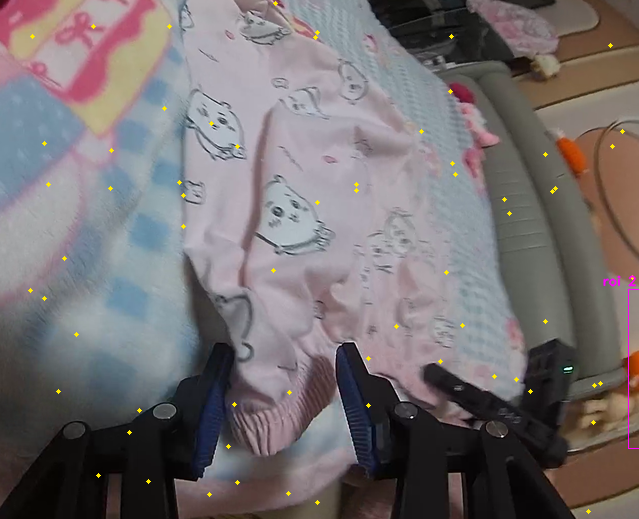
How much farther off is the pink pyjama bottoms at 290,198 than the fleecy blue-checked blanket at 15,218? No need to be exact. 10 cm
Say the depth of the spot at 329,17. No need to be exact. 49 cm
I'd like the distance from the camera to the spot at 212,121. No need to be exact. 13 cm
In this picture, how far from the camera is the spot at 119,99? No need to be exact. 9 cm
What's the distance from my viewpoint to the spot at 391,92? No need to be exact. 68 cm
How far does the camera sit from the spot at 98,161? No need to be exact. 7 cm
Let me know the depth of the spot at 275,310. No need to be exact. 11 cm
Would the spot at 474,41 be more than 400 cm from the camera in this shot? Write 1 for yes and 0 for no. 0
